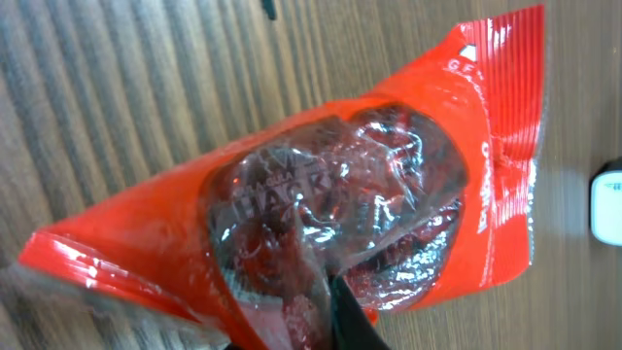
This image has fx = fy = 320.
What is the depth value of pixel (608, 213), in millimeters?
Approx. 346 millimetres

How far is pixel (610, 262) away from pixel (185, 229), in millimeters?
Approx. 589 millimetres

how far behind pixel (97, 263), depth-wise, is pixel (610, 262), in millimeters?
Approx. 366 millimetres

